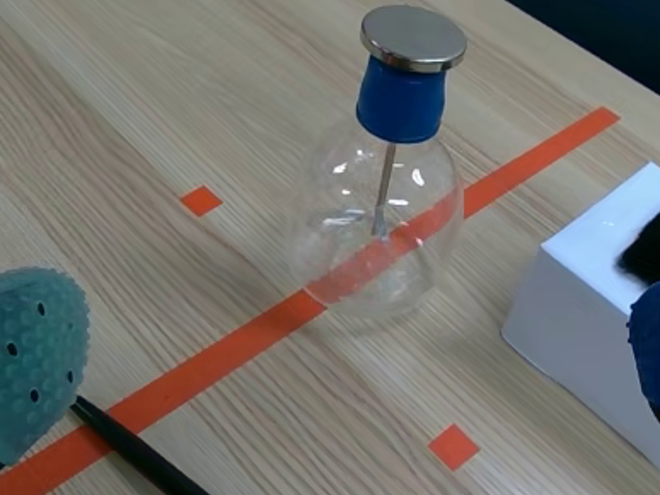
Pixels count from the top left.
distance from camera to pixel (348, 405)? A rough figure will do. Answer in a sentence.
Measured from the camera, pixel (348, 405) is 342mm away.
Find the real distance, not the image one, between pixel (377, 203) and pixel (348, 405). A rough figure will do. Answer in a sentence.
The actual distance between pixel (377, 203) and pixel (348, 405) is close to 104mm.
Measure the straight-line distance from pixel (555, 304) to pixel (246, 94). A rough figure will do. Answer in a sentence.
distance from pixel (555, 304) to pixel (246, 94) is roughly 285mm
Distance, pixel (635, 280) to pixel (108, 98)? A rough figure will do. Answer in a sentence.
The direct distance between pixel (635, 280) and pixel (108, 98) works out to 369mm.
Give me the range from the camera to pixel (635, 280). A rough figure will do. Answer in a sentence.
The depth of pixel (635, 280) is 307mm.
